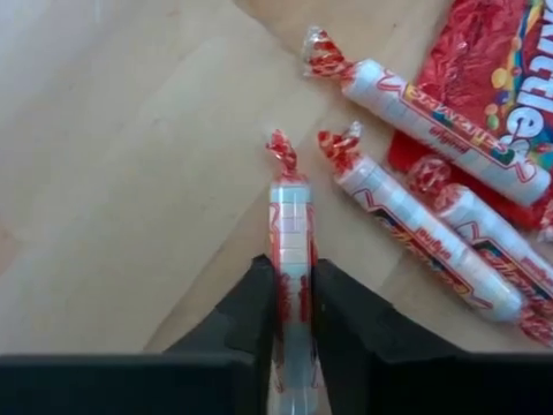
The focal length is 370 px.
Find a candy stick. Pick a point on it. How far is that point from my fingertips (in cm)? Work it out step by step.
Where the fingertips would meet: at (291, 276), depth ≈ 11.0 cm
Candy stick: at (375, 88), depth ≈ 10.4 cm
Forward = object depth − fingertip depth = 10.4 − 11.0 = -0.6 cm
Right of the fingertips ≈ 2.3 cm
Down from the fingertips ≈ -5.3 cm
Total distance = √(forward² + right² + down²) = √((-0.6)² + 2.3² + (-5.3)²) = 5.8 cm
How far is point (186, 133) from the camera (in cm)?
10.8
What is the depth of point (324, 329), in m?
0.086
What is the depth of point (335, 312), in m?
0.077
